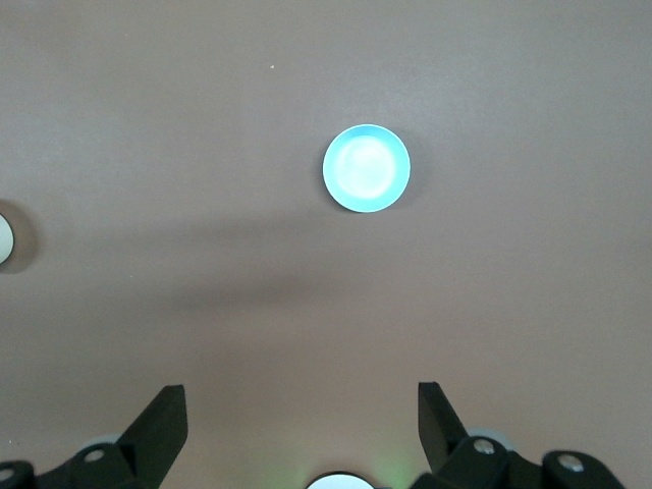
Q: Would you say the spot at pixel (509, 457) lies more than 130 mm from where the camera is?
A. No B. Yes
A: A. No
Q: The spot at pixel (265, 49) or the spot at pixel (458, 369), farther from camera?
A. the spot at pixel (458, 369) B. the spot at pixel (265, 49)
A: A. the spot at pixel (458, 369)
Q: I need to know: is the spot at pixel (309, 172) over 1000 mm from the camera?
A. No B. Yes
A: A. No
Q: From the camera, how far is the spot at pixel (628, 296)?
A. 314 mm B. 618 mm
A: B. 618 mm
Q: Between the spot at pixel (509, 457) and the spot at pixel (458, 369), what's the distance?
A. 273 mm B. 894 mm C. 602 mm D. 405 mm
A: C. 602 mm
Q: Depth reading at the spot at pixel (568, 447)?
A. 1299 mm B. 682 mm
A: B. 682 mm
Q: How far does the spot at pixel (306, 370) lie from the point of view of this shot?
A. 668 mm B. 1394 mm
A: A. 668 mm
